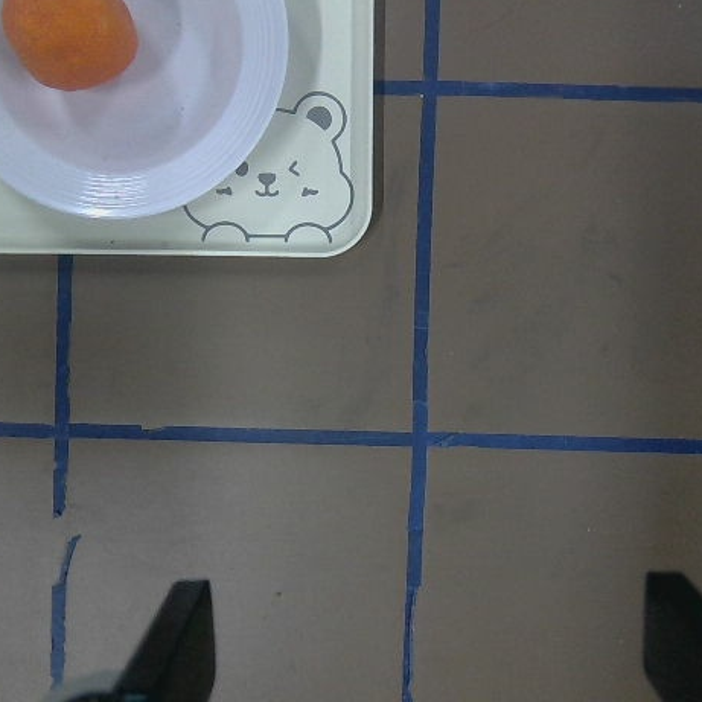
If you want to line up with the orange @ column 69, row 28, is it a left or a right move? Left.
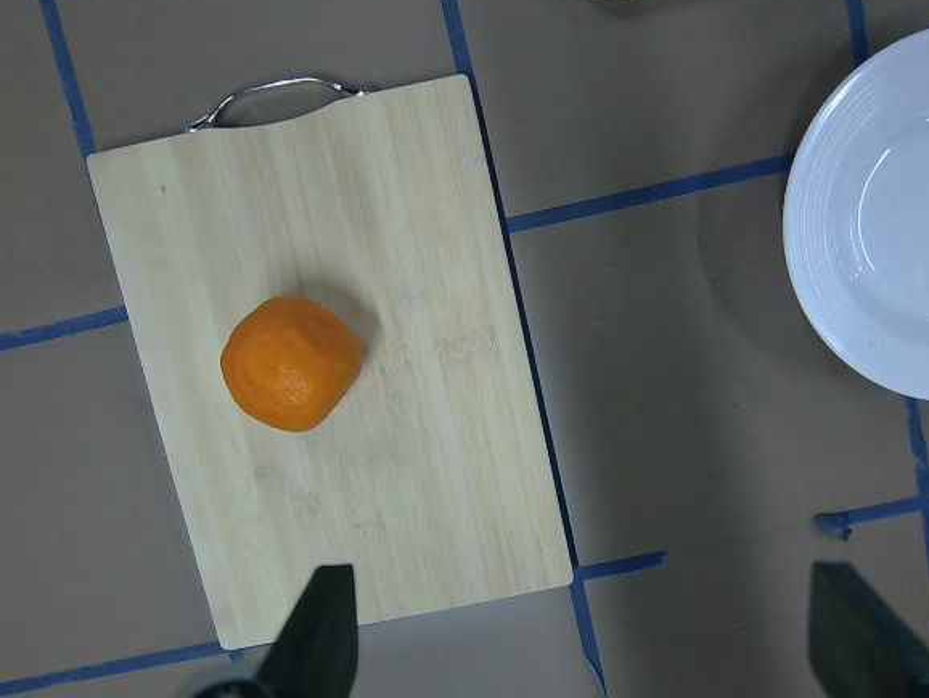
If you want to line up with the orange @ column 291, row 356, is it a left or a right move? Left.
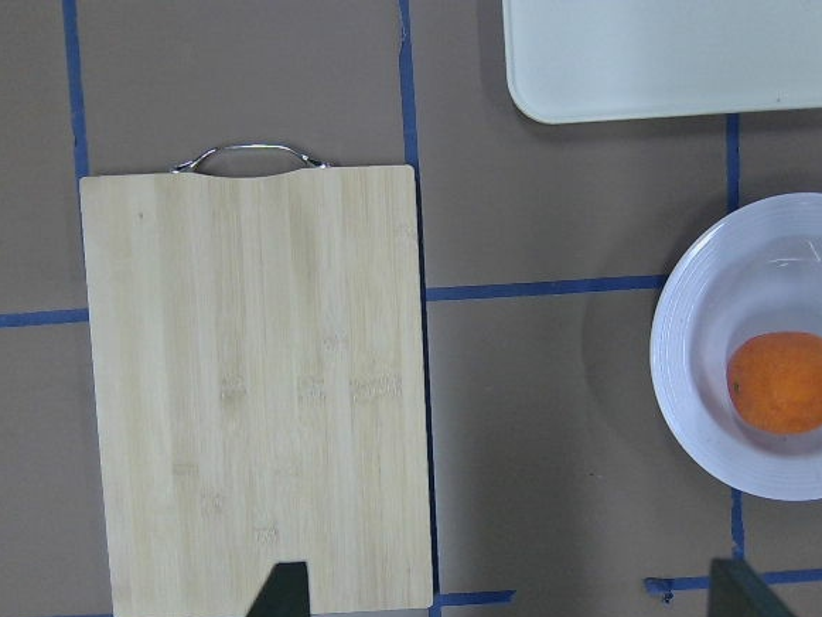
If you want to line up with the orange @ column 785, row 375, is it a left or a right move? Right.
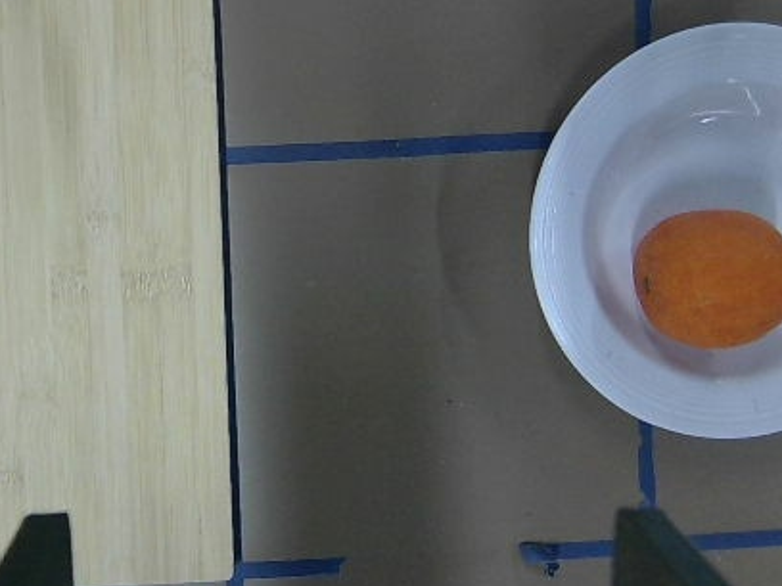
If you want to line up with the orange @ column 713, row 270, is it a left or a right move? Right.
